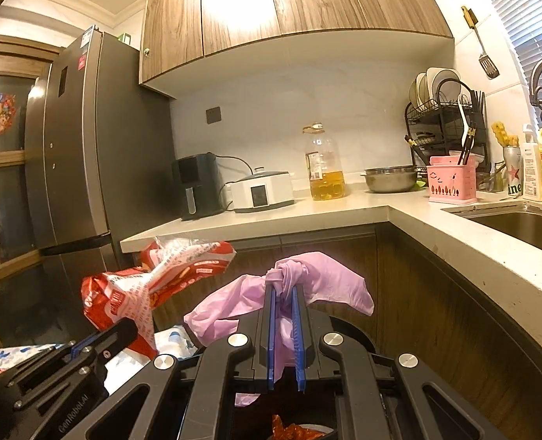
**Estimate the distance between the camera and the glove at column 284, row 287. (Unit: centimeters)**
~13.5 cm

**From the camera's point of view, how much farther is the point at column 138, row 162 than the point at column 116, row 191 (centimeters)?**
~15.4 cm

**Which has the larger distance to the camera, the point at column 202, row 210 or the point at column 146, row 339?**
The point at column 202, row 210

